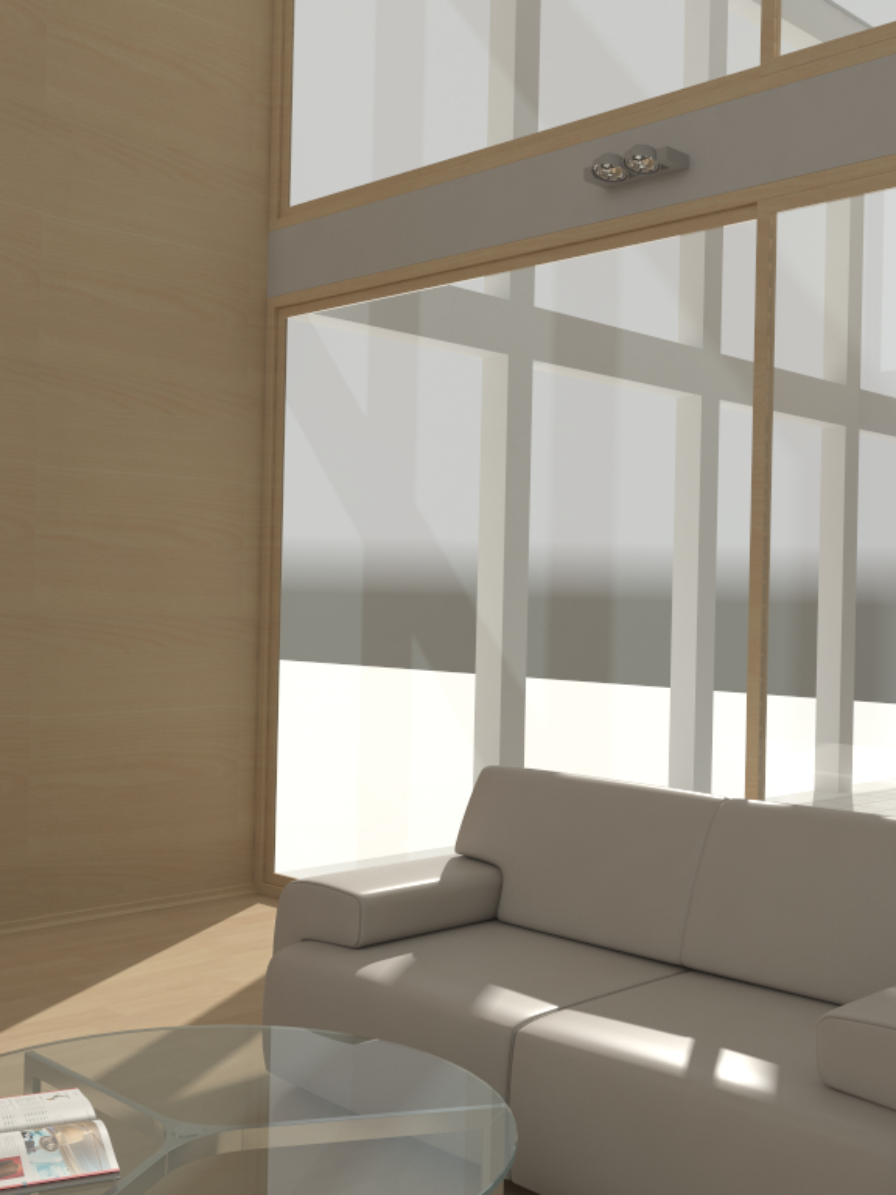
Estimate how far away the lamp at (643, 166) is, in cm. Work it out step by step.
Opposite edges: (584, 176), (686, 154)
Physical size ≈ 35.7 cm
Size in pixels = √((686 - 584)² + (176 - 154)²) = 104 px
Focal length ≈ 1380 px
Depth = focal length × physical size / size in pixels = 1380 × 35.7 / 104 = 473.7 cm
